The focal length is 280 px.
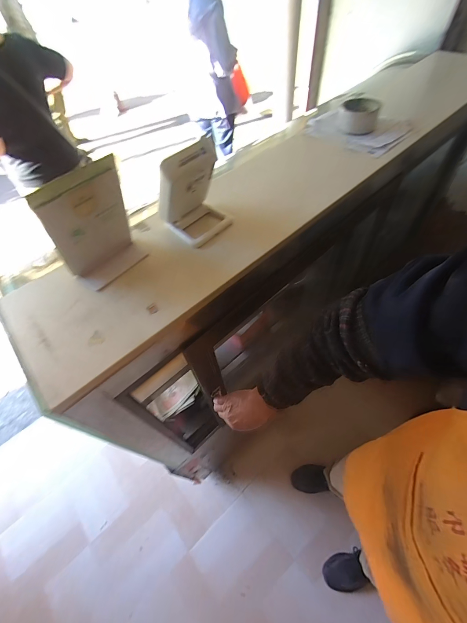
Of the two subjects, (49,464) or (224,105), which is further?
(224,105)

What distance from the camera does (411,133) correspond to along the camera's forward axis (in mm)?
641

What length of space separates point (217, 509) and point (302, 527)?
381mm

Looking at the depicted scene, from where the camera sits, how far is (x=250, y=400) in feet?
1.863

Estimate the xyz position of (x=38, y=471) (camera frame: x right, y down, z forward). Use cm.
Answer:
(-92.6, 76.1, 131.3)

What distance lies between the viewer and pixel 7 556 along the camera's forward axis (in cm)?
120.2

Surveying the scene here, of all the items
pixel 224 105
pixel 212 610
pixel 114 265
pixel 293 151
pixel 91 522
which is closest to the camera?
pixel 114 265

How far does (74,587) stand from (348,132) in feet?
6.179

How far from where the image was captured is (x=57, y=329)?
0.399 m

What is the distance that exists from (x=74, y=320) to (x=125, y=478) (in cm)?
123.7

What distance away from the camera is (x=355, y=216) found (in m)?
0.626

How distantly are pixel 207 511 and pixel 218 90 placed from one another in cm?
273.6

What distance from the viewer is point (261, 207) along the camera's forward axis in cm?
62.4

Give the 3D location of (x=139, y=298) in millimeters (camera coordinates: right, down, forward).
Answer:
(-144, -21, 423)

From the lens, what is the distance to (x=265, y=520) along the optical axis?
123.3cm

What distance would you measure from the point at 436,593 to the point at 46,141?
2.125m

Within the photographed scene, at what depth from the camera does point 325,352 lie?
1.325 feet

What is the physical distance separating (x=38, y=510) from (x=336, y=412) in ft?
4.741

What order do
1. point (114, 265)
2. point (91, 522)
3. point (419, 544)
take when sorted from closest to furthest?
point (419, 544) < point (114, 265) < point (91, 522)

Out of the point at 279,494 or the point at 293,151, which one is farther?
the point at 279,494

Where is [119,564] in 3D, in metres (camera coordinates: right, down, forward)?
(-0.482, 1.072, 1.174)

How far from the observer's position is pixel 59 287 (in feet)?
1.486

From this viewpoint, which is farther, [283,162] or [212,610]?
[212,610]
